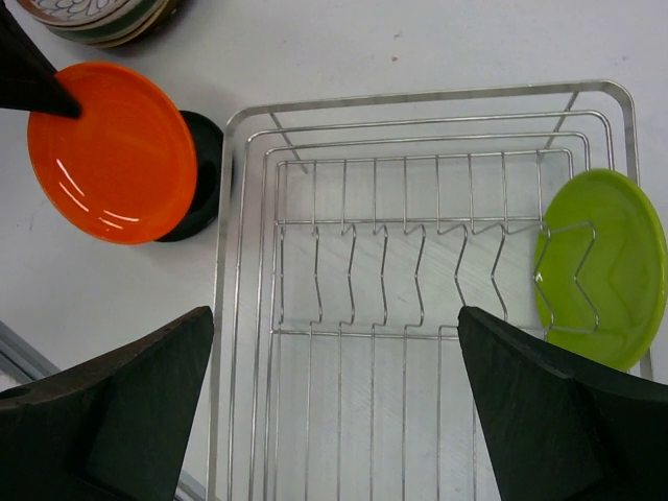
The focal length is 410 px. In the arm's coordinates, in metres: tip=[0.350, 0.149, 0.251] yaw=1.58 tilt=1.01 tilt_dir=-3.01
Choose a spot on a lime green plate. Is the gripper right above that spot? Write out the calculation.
Lime green plate: at (622, 271)
Going straight down, the gripper lands at: (390, 318)
Error right in the image: about 0.160 m
Error up in the image: about 0.028 m
Image right, in the arm's axes = (cos(yaw), sin(yaw)) = (cos(1.58), sin(1.58)) = (-0.009, 1.000)
Image up, in the arm's axes = (-sin(yaw), cos(yaw)) = (-1.000, -0.009)
Move = error right * image right + error up * image up = 0.160 * (-0.009, 1.000) + 0.028 * (-1.000, -0.009) = (-0.029, 0.160) m
New position = tip + move = (0.350, 0.149) + (-0.029, 0.160) = (0.321, 0.309) m
Distance to move = sqrt((-0.029)^2 + 0.160^2) = 0.163 m
Lined up (within 0.02 m)? 0.163 >= 0.02, so no
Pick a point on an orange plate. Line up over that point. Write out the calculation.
Orange plate: at (117, 167)
Going straight down, the gripper lands at: (390, 318)
Error right in the image: about -0.232 m
Error up in the image: about 0.136 m
Image right, in the arm's axes = (cos(yaw), sin(yaw)) = (cos(1.58), sin(1.58)) = (-0.009, 1.000)
Image up, in the arm's axes = (-sin(yaw), cos(yaw)) = (-1.000, -0.009)
Move = error right * image right + error up * image up = -0.232 * (-0.009, 1.000) + 0.136 * (-1.000, -0.009) = (-0.134, -0.233) m
New position = tip + move = (0.350, 0.149) + (-0.134, -0.233) = (0.216, -0.084) m
Distance to move = sqrt((-0.134)^2 + (-0.233)^2) = 0.269 m
Lined up to begin with (within 0.02 m)? 0.269 >= 0.02, so no
